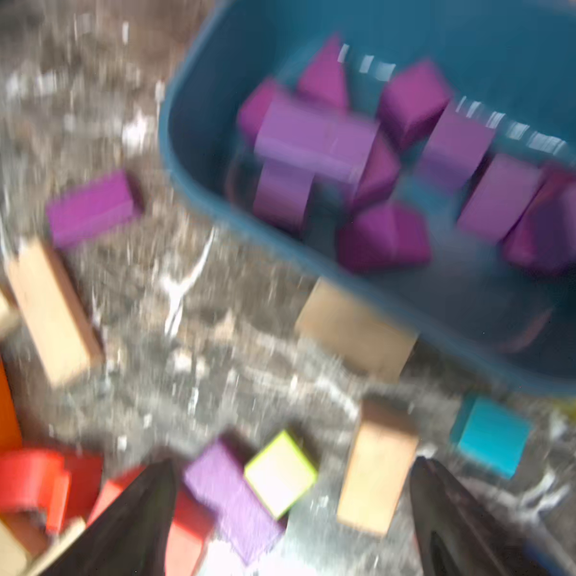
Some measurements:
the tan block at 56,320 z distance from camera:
20.5 cm
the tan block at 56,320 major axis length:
9.1 cm
